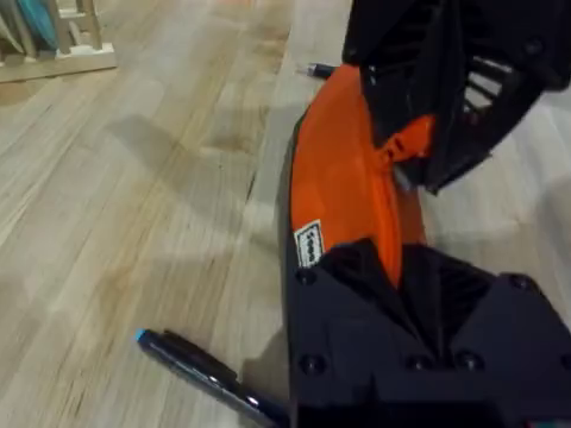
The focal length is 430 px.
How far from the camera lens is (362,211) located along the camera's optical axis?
7.82 inches

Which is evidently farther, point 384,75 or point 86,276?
point 86,276

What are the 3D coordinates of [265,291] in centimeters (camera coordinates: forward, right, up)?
(26.7, -1.2, -4.8)

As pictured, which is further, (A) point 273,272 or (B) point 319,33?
(B) point 319,33

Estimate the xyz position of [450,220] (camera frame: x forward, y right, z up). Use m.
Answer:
(0.332, 0.125, -0.005)

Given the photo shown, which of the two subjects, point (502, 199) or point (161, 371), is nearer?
point (161, 371)

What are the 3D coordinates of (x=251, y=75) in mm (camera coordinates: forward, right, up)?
(412, -32, 131)

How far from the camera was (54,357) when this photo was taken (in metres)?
0.223

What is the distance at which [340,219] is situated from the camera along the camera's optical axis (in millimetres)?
207

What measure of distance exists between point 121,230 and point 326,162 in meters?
0.145

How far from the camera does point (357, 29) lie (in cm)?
18.8

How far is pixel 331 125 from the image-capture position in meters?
0.221

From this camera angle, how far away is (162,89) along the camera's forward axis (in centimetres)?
37.7

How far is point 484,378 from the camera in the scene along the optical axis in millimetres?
106

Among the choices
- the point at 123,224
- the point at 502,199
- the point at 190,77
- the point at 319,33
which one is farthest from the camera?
the point at 319,33

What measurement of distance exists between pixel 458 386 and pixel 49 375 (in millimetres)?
201

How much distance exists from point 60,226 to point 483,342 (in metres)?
0.251

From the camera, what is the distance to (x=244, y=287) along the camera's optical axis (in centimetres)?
26.7

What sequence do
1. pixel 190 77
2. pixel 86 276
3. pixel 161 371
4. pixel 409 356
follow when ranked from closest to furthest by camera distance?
1. pixel 409 356
2. pixel 161 371
3. pixel 86 276
4. pixel 190 77

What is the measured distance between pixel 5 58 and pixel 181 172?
178mm

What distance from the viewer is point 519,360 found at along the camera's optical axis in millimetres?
123

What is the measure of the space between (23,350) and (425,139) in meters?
0.223

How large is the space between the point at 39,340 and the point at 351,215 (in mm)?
176
